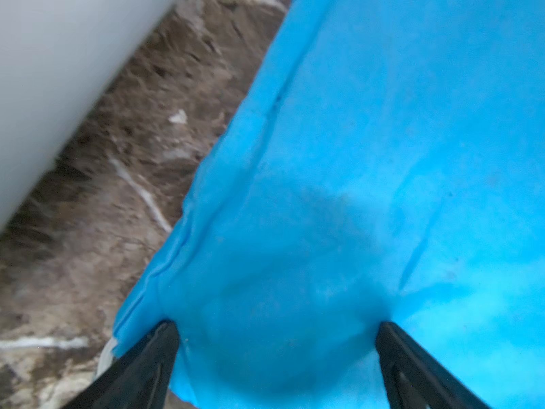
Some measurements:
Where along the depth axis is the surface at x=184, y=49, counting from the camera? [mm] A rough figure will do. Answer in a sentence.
The image puts the surface at x=184, y=49 at a depth of 83 millimetres.

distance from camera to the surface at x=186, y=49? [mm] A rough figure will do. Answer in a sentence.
The surface at x=186, y=49 appears at a camera distance of 83 millimetres.

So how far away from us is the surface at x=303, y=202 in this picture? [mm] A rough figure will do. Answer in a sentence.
The surface at x=303, y=202 sits 89 millimetres from the camera.

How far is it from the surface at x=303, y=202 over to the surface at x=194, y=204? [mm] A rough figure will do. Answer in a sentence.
The estimated distance from the surface at x=194, y=204 to the surface at x=303, y=202 is 41 millimetres.

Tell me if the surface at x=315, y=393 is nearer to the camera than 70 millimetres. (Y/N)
N

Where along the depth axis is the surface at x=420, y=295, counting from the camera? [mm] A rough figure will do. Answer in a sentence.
The range from the camera to the surface at x=420, y=295 is 93 millimetres.

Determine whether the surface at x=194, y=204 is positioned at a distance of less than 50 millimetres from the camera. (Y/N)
N

